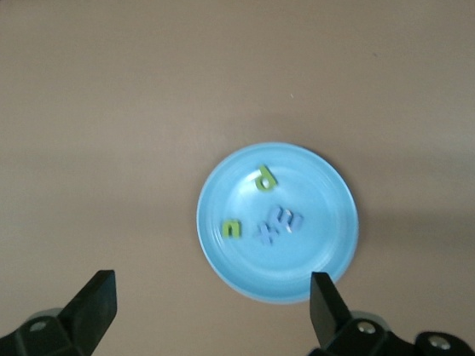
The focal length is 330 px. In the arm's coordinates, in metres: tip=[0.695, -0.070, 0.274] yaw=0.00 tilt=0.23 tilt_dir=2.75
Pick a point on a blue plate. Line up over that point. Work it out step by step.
Blue plate: pixel (277, 216)
Where the gripper would land: (271, 212)
Gap right in the image ≈ 0.007 m
Gap up in the image ≈ -0.006 m
Image right, in the arm's axes = (cos(yaw), sin(yaw)) = (cos(0.00), sin(0.00)) = (1.000, 0.000)
Image up, in the arm's axes = (-sin(yaw), cos(yaw)) = (0.000, 1.000)
Move = gap right × image right + gap up × image up = 0.007 × (1.000, 0.000) + (-0.006) × (0.000, 1.000) = (0.007, -0.006) m
Goal = tip + move = (0.695, -0.070) + (0.007, -0.006) = (0.702, -0.076) m
Length of the move = √(0.007² + (-0.006)²) = 0.009 m
Lined up to begin with (within 0.02 m)? 0.009 < 0.02, so yes
